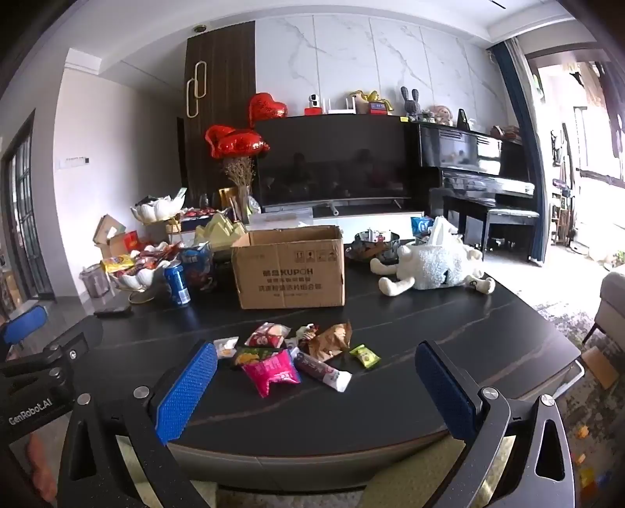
How far back from pixel x=422, y=367 is pixel x=173, y=95 along the optical axis, in m? Number only.

2.39

How far back from pixel x=147, y=395 is pixel x=386, y=286 along the optical axis, in m? Number only.

0.47

What's the depth to pixel x=471, y=145, in m? Number only.

1.57

Tell me the distance between pixel x=422, y=367 and pixel x=270, y=138. (in m) Number only.

1.89

